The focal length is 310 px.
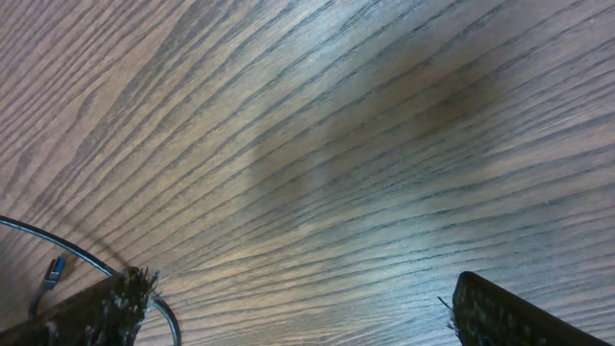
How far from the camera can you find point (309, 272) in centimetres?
17.7

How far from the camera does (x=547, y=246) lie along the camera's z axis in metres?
0.14

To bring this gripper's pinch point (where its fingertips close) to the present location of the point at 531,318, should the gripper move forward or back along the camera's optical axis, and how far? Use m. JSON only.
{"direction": "back", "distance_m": 0.029}

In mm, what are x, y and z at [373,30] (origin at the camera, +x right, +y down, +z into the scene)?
(28, -57, 126)

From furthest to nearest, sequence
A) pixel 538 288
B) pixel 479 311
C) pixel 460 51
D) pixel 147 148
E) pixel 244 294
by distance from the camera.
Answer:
pixel 244 294
pixel 147 148
pixel 538 288
pixel 460 51
pixel 479 311

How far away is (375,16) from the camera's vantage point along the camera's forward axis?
124 mm

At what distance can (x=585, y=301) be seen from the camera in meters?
0.14

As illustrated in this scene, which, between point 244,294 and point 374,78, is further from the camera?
point 244,294

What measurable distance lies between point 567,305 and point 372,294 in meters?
0.09

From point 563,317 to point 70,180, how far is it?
28.8cm

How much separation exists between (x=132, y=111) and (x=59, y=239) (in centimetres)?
12.7

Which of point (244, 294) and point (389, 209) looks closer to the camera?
point (389, 209)

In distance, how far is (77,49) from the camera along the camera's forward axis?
0.543ft

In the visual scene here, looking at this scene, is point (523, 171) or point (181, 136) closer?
point (523, 171)

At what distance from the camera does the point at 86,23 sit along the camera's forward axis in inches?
6.25

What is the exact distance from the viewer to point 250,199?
0.17m

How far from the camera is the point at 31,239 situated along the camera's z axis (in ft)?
0.77

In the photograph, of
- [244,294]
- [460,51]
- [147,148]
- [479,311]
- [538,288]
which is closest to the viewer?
[479,311]

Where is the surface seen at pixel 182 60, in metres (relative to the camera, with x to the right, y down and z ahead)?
(-0.060, -0.055, 0.152)

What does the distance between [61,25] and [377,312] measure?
0.23 meters

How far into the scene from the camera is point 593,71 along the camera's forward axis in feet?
0.37

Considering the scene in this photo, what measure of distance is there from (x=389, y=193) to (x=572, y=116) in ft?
0.25

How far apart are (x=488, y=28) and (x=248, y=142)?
11.3 cm

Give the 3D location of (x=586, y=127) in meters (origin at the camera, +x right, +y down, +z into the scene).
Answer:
(0.108, -0.017, 0.118)

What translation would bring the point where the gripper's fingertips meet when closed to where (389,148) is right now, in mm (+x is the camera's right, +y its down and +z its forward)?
(38, -45, 46)

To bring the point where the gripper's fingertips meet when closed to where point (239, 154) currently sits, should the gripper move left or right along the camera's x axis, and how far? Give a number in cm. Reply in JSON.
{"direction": "left", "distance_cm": 3.3}

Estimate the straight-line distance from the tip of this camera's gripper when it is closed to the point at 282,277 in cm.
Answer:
9.3
